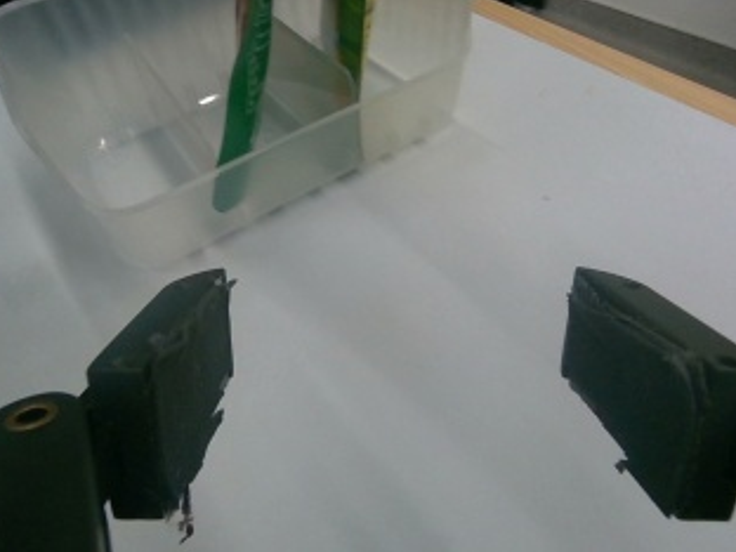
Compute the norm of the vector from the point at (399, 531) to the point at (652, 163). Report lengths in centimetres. 24.5 cm
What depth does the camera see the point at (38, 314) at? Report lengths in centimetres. 25.0 cm
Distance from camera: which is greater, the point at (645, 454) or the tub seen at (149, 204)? the tub seen at (149, 204)
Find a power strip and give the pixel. I can't spot any power strip.
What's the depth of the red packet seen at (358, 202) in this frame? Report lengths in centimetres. I can't tell, because I don't see any red packet.
